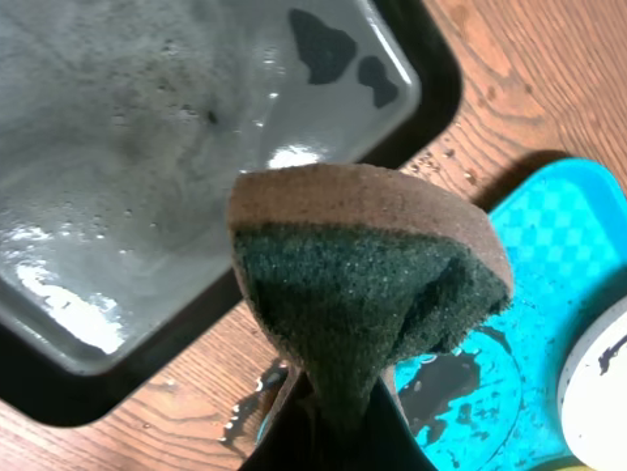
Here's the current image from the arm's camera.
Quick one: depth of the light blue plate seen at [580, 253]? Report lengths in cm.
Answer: about 30.4 cm
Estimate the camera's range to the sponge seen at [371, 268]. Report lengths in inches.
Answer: about 2.7 in
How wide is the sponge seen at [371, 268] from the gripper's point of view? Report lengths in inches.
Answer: about 1.7 in
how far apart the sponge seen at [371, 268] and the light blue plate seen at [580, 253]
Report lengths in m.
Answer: about 0.290 m
